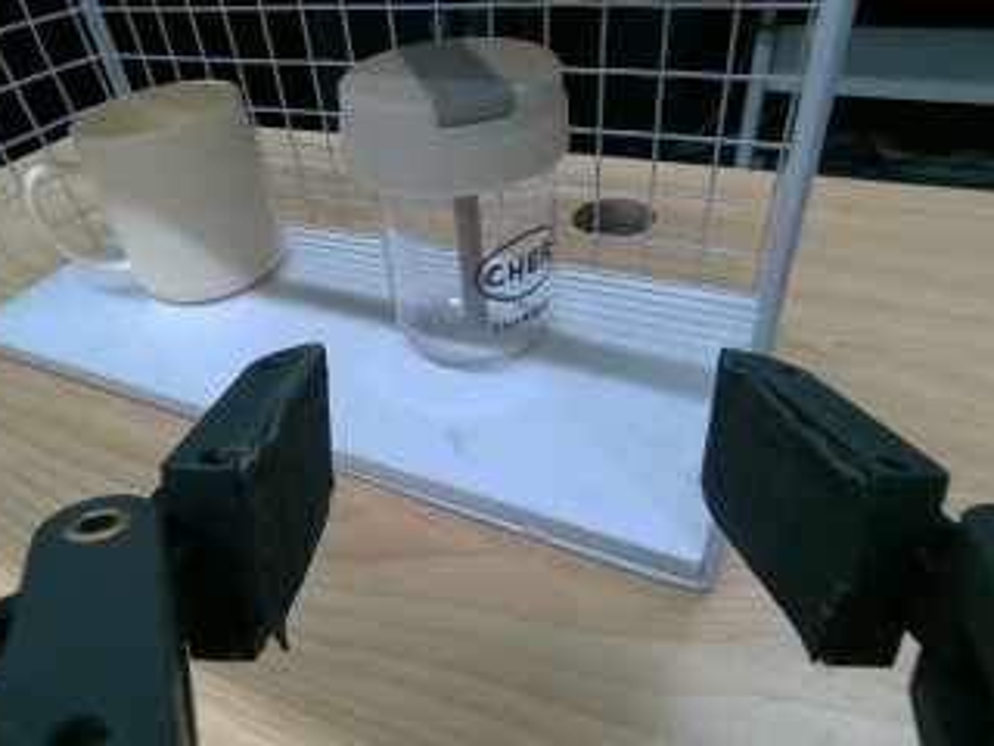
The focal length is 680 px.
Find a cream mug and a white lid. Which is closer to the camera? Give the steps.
Cream mug: at (172, 163), depth ≈ 30.4 cm
White lid: at (427, 85), depth ≈ 22.2 cm
Compare the depths: 22.2 < 30.4
Closer: white lid
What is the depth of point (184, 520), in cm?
7.1
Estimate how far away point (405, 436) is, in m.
0.264
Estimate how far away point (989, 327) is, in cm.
30.3
